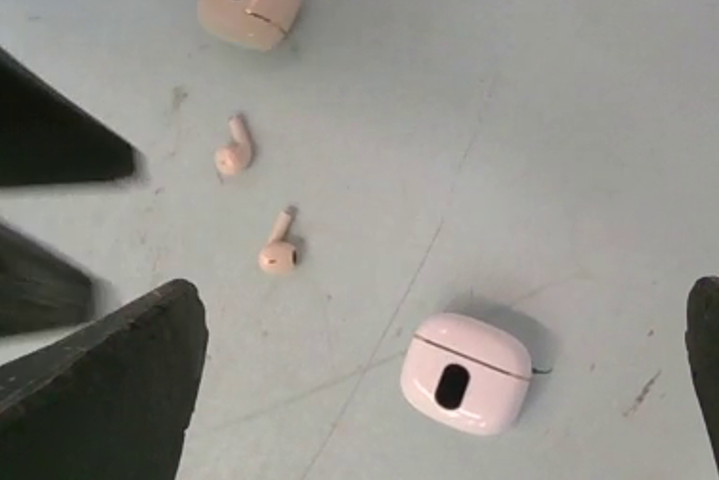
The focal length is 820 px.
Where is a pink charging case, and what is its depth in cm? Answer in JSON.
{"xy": [469, 369], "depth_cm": 33.6}
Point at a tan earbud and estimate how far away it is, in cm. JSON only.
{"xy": [279, 255], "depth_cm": 39.0}
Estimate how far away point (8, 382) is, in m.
0.097
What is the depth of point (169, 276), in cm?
41.8
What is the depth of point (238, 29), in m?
0.414
